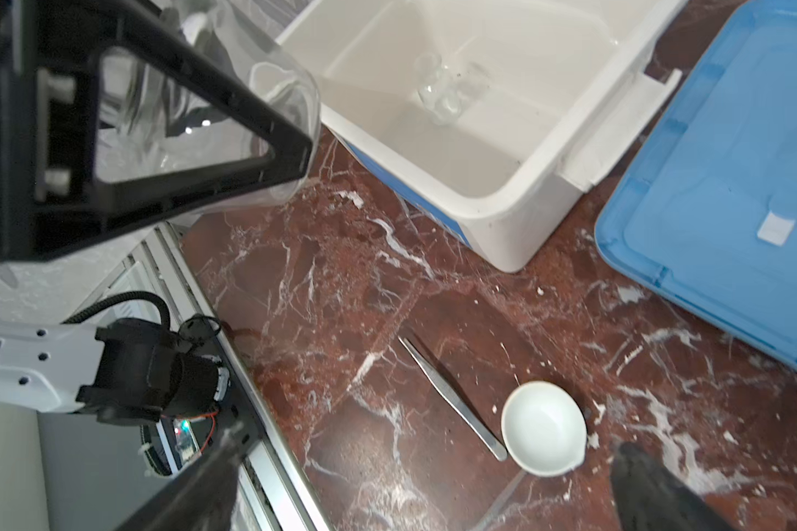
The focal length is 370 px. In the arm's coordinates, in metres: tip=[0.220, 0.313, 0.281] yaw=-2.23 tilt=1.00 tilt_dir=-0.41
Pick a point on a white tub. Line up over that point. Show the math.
White tub: pixel (555, 7)
Spot straight below the gripper: (527, 455)
Gap right in the picture ≈ 0.085 m
Gap up in the picture ≈ 0.342 m
Picture right, in the arm's axes = (cos(yaw), sin(yaw)) = (cos(-2.23), sin(-2.23)) = (-0.612, -0.790)
Picture up, in the arm's axes = (-sin(yaw), cos(yaw)) = (0.790, -0.612)
Move = gap right × picture right + gap up × picture up = 0.085 × (-0.612, -0.790) + 0.342 × (0.790, -0.612) = (0.218, -0.276) m
New position = tip + move = (0.220, 0.313) + (0.218, -0.276) = (0.438, 0.037) m
Distance to move = √(0.218² + (-0.276)²) = 0.352 m
Lined up already (within 0.02 m)? 0.352 ≥ 0.02, so no
